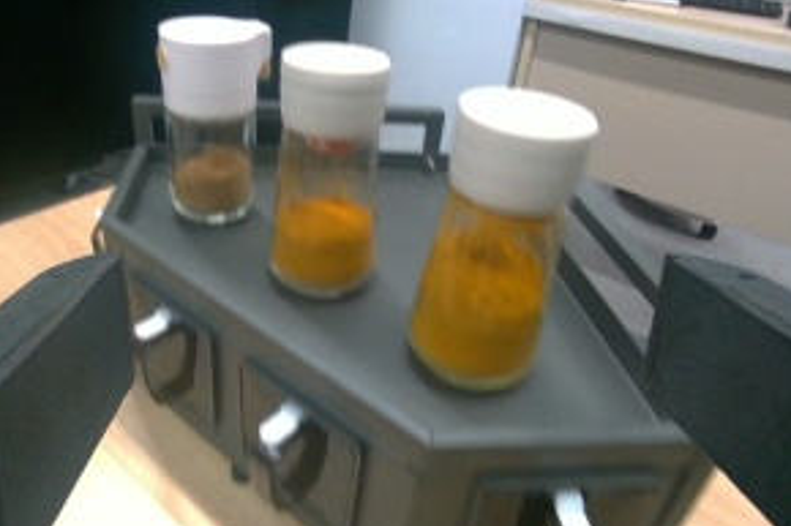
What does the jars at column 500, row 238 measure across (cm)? 5.0
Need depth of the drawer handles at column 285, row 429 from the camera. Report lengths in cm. 28.5
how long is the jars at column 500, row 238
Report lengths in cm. 14.1
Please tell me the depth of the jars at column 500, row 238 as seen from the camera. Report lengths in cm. 24.2
